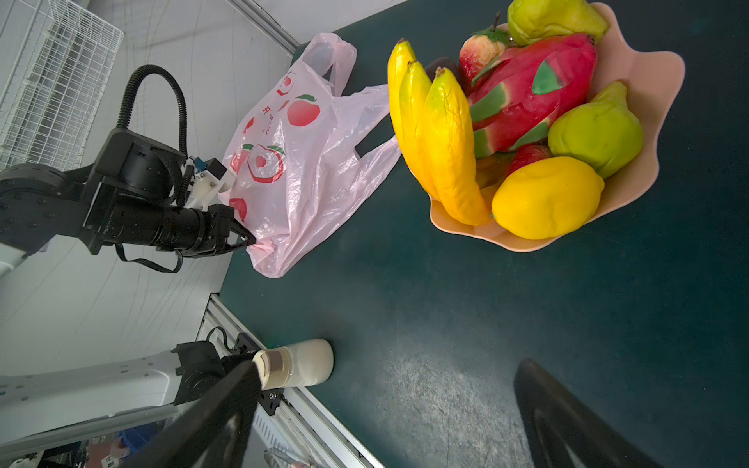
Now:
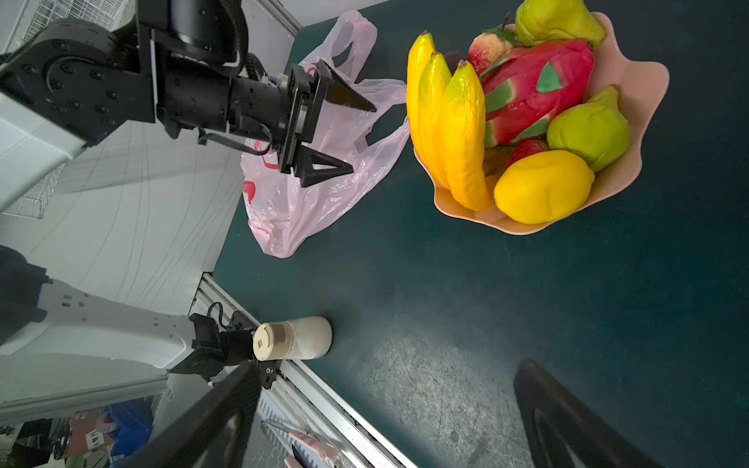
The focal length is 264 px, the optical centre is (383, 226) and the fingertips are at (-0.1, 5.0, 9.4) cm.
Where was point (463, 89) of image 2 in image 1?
[443, 99]
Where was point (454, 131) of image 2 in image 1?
[439, 144]
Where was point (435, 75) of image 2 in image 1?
[414, 86]
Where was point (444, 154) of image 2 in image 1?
[432, 169]
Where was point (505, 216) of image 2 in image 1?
[507, 231]
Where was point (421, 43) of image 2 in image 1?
[398, 52]
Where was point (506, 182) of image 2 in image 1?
[504, 194]
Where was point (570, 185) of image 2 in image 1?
[575, 196]
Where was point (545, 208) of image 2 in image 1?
[549, 222]
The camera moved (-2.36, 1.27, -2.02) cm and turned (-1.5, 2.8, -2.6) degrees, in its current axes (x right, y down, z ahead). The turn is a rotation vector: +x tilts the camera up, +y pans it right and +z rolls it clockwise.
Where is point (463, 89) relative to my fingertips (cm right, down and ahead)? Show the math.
Match in image 1: (443, 99)
Lens distortion: small
Corrected for the turn = (443, 99) rotated by (1.5, -2.8, 2.6) degrees = (436, 94)
Parallax in x = 436 − 463 = -27 px
Pixels from centre = 436 − 383 = 53 px
Depth = (focal length × move right − pixels from centre × move ahead) ÷ parallax = (264 × (-2.36) − 53 × (-2.02)) ÷ (-27) = (-623.04 − (-107.06)) ÷ (-27) = -515.98 ÷ (-27) = 19.1 cm
Right of the camera ≈ 5.7 cm
Down from the camera ≈ -9.3 cm
Offset = (right, down, depth) − fingertips = (5.7, -9.3, 19.1) − (-0.1, 5.0, 9.4) = (5.8, -14.3, 9.7) cm
If I closed now, would that point be between the fingertips? no
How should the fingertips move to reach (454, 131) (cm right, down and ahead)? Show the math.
Match in image 1: (439, 144)
Lens distortion: small
Corrected for the turn = (439, 144) rotated by (1.5, -2.8, 2.6) degrees = (430, 140)
Parallax in x = 430 − 454 = -24 px
Pixels from centre = 430 − 383 = 47 px
Depth = (focal length × move right − pixels from centre × move ahead) ÷ parallax = (264 × (-2.36) − 47 × (-2.02)) ÷ (-24) = (-623.04 − (-94.94)) ÷ (-24) = -528.1 ÷ (-24) = 22.0 cm
Right of the camera ≈ 5.9 cm
Down from the camera ≈ -7.5 cm
Offset = (right, down, depth) − fingertips = (5.9, -7.5, 22.0) − (-0.1, 5.0, 9.4) = (6.0, -12.5, 12.6) cm
If I closed now, would that point be between the fingertips? no
